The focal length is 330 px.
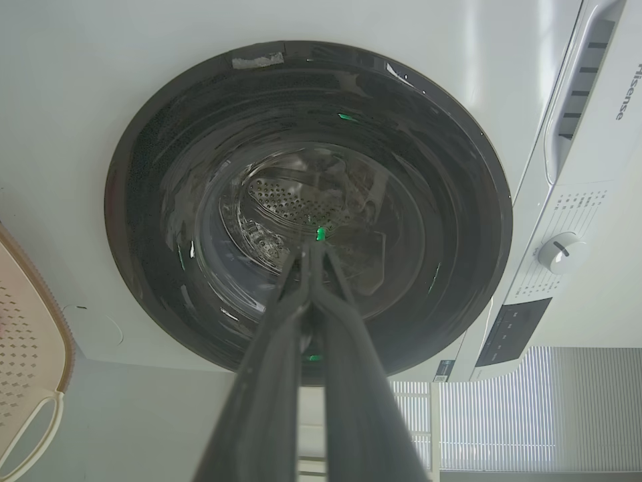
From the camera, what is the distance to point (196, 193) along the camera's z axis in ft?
1.307

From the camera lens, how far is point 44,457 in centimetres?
57.3

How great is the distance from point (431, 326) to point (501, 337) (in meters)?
0.191

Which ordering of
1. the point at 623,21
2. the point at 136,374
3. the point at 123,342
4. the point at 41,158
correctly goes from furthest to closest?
the point at 136,374 > the point at 123,342 > the point at 41,158 > the point at 623,21

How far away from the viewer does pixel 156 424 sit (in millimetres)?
949

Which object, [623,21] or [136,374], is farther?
[136,374]

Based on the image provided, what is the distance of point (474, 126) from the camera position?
1.060 ft

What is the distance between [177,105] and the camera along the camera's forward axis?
318mm

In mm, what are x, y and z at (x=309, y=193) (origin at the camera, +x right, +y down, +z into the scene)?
(-15, -65, 447)

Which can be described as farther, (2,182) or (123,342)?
(123,342)

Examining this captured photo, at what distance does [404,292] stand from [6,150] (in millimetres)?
558

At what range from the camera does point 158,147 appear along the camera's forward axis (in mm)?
348

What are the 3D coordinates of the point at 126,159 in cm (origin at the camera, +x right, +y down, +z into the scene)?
(-21.6, -9.0, 35.4)

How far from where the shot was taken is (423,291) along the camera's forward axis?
460 millimetres

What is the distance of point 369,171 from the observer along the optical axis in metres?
0.393

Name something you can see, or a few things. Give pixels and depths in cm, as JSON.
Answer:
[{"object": "laundry basket", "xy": [26, 321], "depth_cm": 43.5}]

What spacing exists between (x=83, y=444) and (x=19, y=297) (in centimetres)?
45.3

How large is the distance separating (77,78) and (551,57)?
1.611 feet
